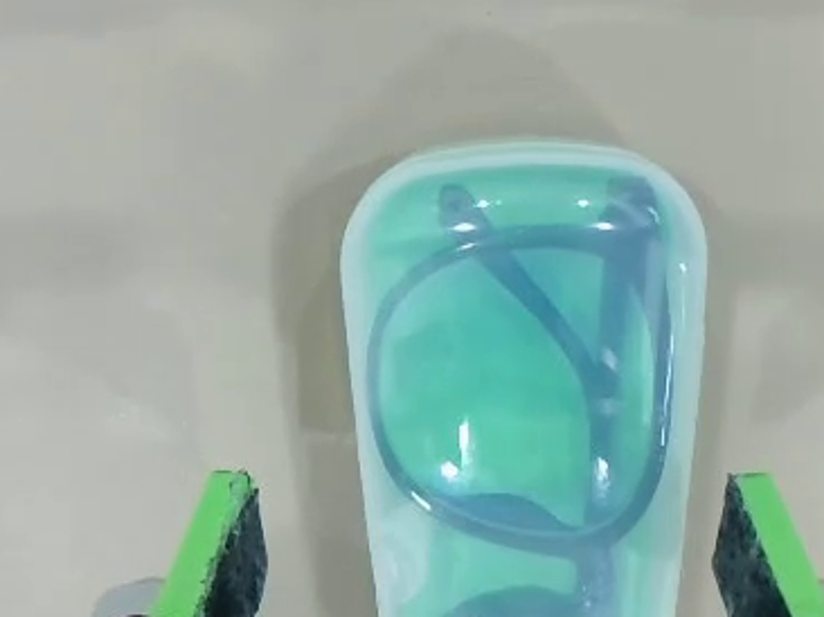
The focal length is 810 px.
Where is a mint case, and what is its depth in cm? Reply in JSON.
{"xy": [527, 417], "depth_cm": 13.8}
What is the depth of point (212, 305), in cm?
15.5
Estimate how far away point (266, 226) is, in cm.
15.0
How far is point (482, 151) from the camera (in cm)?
14.5
